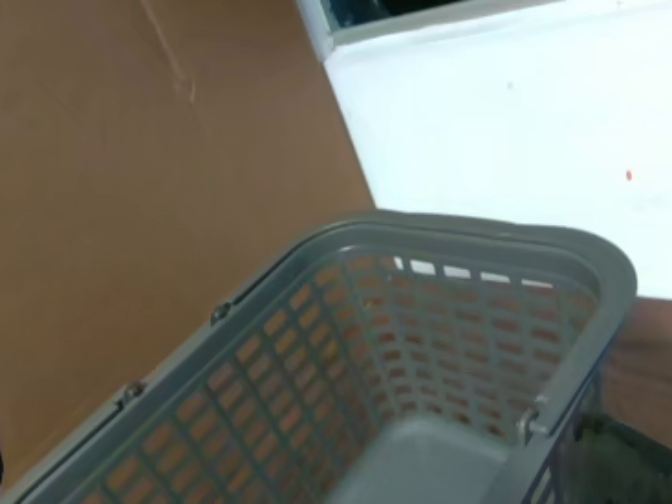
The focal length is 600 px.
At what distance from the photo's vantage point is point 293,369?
0.560 m

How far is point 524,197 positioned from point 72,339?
0.548 m

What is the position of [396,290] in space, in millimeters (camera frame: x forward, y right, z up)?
(570, 55, -36)

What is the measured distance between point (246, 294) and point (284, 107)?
31.0 cm

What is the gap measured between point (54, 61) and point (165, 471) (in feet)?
1.217

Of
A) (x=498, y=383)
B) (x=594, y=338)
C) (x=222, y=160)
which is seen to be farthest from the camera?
(x=222, y=160)

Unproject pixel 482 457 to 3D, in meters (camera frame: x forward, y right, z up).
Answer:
(0.600, 0.140, -0.199)

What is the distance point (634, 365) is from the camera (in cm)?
67.9

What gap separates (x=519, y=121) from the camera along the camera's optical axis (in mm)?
700

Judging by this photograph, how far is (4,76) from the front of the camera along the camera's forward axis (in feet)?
1.569

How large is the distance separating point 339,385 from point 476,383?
0.432ft

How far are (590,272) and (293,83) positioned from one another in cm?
46.8

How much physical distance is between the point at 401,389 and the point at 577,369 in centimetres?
32.2

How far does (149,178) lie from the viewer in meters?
0.597

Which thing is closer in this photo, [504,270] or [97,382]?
[504,270]

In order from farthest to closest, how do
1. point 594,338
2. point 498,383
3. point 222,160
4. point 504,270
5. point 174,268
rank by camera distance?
point 222,160
point 174,268
point 498,383
point 504,270
point 594,338

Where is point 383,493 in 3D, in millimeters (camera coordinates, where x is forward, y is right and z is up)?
(601, 45, -238)

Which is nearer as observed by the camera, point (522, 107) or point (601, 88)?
point (601, 88)

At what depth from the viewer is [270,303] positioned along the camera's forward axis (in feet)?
1.758

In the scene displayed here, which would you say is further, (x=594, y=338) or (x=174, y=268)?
(x=174, y=268)

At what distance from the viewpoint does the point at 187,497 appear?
19.08 inches

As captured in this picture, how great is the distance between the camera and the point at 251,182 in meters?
0.706

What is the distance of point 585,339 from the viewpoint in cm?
35.0
